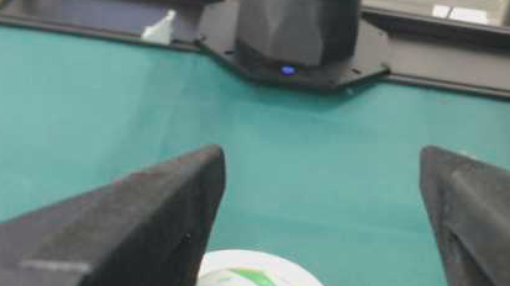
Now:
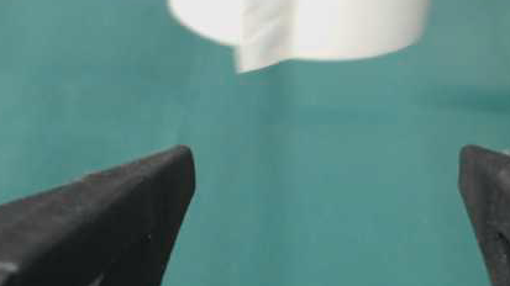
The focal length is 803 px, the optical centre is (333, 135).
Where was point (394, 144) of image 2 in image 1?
[337, 258]
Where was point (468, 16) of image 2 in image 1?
[413, 133]
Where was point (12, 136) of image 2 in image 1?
out of view
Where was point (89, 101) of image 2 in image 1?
[46, 194]
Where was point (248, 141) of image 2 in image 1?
hidden
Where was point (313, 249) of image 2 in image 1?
out of view
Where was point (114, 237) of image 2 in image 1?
on the gripper
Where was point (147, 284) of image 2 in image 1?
on the gripper
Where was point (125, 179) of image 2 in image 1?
on the gripper
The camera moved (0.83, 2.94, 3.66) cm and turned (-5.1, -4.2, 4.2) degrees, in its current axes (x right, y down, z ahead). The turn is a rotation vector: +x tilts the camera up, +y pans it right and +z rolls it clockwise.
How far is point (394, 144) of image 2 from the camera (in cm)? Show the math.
Match in image 1: (337, 258)
Lens distortion: small
Without the rotation = (337, 258) rotated by (5.1, 4.2, -4.2) degrees = (402, 183)
Parallax in y = 183 - 144 = 39 px
Pixels from centre = 183 - 135 = 48 px
Depth = (focal length · move down - pixels from centre · move ahead) / parallax = (803 · 2.94 - 48 · 3.66) / 39 = (2360.82 - 175.68) / 39 = 2185.14 / 39 = 56.0 cm
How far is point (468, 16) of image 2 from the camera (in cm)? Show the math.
Match in image 1: (413, 133)
Lens distortion: small
Without the rotation = (413, 133) rotated by (5.1, 4.2, -4.2) degrees = (470, 53)
Parallax in y = 53 - 16 = 37 px
Pixels from centre = 53 - 135 = -82 px
Depth = (focal length · move down - pixels from centre · move ahead) / parallax = (803 · 2.94 - (-82) · 3.66) / 37 = (2360.82 - (-300.12)) / 37 = 2660.94 / 37 = 71.9 cm
